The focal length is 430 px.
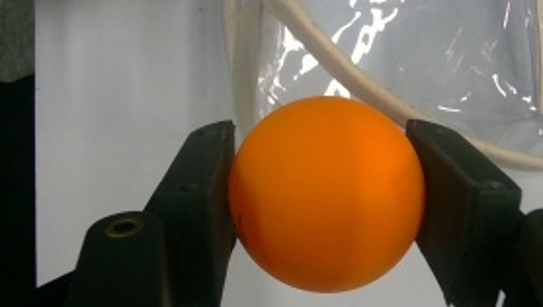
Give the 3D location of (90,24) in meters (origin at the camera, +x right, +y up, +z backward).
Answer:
(-0.144, 0.103, -0.347)

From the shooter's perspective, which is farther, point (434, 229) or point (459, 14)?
point (459, 14)

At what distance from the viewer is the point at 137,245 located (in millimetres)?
68

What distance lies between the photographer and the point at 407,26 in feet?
1.080

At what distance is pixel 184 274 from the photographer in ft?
0.259

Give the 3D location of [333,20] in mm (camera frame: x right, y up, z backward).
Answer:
(49, 104, -334)

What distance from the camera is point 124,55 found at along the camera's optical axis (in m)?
0.341

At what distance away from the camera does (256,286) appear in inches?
12.22

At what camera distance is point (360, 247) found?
0.081 metres

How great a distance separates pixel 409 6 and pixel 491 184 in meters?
0.295

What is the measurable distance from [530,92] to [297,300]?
23.5 centimetres

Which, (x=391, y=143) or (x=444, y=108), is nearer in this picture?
(x=391, y=143)

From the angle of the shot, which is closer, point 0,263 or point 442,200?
point 442,200

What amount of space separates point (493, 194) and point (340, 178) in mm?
27

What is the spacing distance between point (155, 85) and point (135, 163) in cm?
6.3

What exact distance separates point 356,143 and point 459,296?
0.036 meters

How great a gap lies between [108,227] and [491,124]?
31.2 centimetres

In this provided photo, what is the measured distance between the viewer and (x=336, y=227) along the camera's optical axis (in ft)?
0.262

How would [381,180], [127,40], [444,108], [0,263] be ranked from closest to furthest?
[381,180] → [444,108] → [127,40] → [0,263]

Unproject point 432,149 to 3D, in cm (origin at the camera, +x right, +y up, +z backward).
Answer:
(3.4, 0.1, -8.9)

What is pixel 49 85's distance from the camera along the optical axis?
34.2cm

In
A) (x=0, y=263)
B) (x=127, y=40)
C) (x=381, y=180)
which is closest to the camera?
(x=381, y=180)

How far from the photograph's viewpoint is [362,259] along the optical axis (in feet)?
0.270
